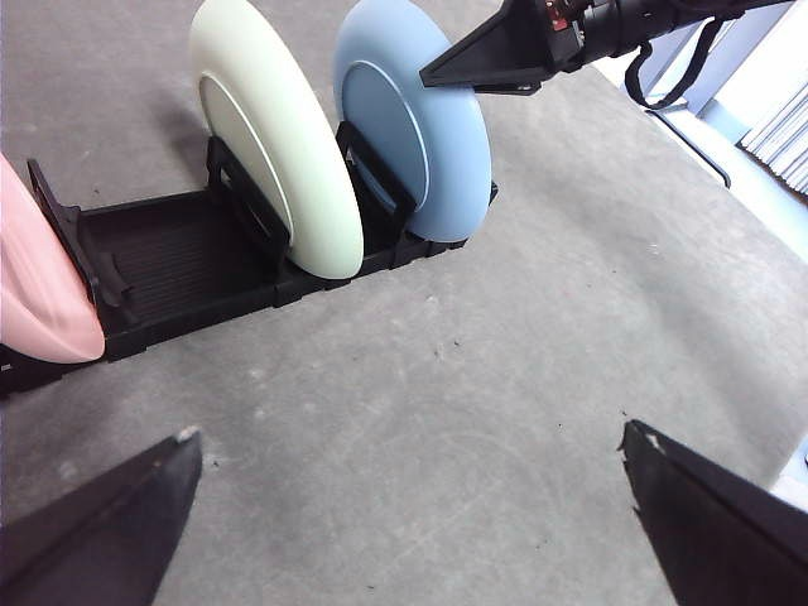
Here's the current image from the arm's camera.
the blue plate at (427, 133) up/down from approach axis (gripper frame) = 4.3 cm up
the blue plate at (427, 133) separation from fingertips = 30.5 cm
